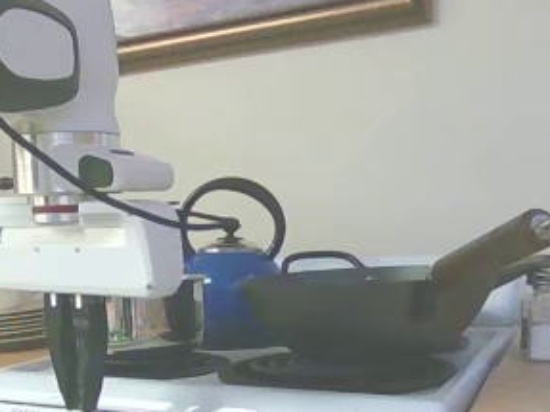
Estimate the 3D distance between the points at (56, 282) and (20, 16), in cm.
20.4
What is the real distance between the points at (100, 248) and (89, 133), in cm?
8.7
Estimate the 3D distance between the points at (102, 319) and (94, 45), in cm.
21.3
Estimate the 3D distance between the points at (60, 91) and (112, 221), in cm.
10.1
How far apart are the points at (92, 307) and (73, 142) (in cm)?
12.9
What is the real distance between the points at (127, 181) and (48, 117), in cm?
8.1
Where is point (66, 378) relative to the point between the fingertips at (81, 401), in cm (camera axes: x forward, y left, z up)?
-0.9, 1.1, 2.0
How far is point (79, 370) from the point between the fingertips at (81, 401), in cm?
3.3
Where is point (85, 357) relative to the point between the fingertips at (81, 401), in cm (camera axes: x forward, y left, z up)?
-2.3, -0.7, 3.8
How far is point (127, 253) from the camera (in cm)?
56.8
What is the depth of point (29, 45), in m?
0.51
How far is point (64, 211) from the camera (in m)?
0.59
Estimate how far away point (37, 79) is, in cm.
51.2
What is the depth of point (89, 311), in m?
0.61
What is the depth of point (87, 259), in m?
0.59
